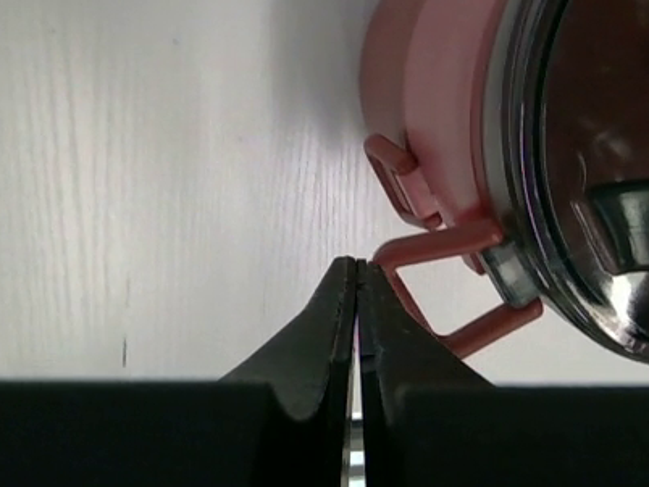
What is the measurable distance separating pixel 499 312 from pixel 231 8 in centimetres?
19.8

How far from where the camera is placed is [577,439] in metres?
0.032

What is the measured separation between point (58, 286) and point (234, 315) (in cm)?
8.6

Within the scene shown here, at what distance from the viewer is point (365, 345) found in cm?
9.7

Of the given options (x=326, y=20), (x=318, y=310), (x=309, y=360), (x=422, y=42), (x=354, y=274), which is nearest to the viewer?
(x=309, y=360)

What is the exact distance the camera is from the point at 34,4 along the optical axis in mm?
275

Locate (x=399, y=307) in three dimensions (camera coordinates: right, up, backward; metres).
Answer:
(0.013, -0.011, -0.110)

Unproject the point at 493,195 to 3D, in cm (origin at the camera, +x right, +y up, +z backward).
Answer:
(4.2, 1.2, -15.3)

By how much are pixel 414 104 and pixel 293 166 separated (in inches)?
4.76

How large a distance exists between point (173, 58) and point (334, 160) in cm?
9.2

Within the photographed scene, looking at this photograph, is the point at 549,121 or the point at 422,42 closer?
the point at 549,121

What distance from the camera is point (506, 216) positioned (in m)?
0.153

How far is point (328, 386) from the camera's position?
0.079 meters

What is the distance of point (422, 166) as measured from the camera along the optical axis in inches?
8.38

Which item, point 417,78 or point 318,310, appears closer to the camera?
point 318,310

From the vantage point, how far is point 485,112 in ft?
0.488

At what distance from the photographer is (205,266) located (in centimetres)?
32.6

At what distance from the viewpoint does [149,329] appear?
33.1 cm

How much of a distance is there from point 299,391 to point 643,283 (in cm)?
11.6

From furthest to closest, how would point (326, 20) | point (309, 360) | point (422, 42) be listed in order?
1. point (326, 20)
2. point (422, 42)
3. point (309, 360)

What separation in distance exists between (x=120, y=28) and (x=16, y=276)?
0.420ft

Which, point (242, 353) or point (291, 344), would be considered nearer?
point (291, 344)

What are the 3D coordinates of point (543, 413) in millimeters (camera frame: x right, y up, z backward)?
(12, -9, -33)
